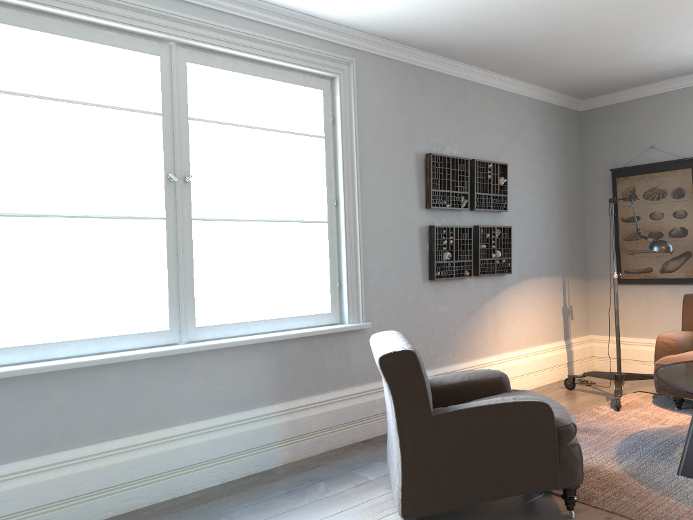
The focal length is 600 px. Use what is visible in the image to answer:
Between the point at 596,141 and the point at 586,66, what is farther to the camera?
the point at 596,141

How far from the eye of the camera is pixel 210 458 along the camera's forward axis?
128 inches

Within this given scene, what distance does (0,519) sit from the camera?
8.49 ft

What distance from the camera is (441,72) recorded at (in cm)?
471

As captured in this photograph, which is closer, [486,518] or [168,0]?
[486,518]

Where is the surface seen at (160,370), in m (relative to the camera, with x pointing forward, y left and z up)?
(3.12, 0.97, -0.59)

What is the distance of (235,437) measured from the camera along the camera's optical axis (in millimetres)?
3354

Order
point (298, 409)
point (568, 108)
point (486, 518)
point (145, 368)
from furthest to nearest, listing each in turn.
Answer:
1. point (568, 108)
2. point (298, 409)
3. point (145, 368)
4. point (486, 518)

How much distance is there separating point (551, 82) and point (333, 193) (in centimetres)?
267

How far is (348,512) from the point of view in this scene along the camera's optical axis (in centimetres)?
285

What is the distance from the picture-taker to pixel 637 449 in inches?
138

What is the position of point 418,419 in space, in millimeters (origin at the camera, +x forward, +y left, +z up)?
(2619, -314, -712)

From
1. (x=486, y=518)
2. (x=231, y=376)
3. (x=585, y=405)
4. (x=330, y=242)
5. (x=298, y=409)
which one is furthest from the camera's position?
(x=585, y=405)

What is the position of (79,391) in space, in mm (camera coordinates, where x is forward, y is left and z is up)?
(2857, 1271, -645)

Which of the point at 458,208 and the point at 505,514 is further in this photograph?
the point at 458,208

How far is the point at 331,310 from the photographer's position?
3.95 meters

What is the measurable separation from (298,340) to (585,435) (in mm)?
1935

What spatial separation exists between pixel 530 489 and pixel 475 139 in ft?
10.2

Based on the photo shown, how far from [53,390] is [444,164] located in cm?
310

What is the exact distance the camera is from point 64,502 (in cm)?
276

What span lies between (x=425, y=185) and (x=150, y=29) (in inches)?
88.4

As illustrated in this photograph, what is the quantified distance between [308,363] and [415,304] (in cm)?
105

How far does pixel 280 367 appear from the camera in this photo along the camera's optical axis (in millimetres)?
3622
